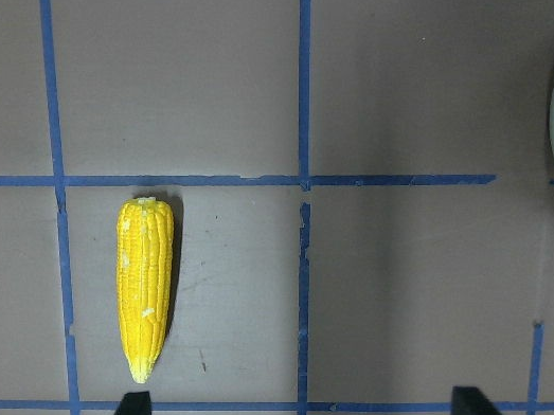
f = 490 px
**Question:** How far from the camera would you say point (357, 115) is in centimetres?
**Answer:** about 46.9 centimetres

**Question:** If I'm looking through this camera, how far away is point (24, 342) in centimetres?
**Answer:** about 49.2 centimetres

**Question:** I need to know: is point (2, 357) over 100 centimetres from the camera? True or false?
**Answer:** false

**Question:** Give the depth of point (470, 332) relative to the camera. Answer in centimetres.
**Answer:** about 50.3 centimetres

**Question:** What distance separates point (539, 273) from the camera in centimetres?
**Answer:** about 49.6 centimetres

**Question:** need distance point (357, 115) to point (310, 376)
Answer in centimetres.
**Answer:** about 26.7 centimetres

**Question:** Estimate the camera's range to point (310, 376). Answer in centimetres.
**Answer:** about 50.5 centimetres

**Question:** Tell me the distance from the viewpoint to point (378, 66). Answer in centimetres.
**Answer:** about 46.3 centimetres

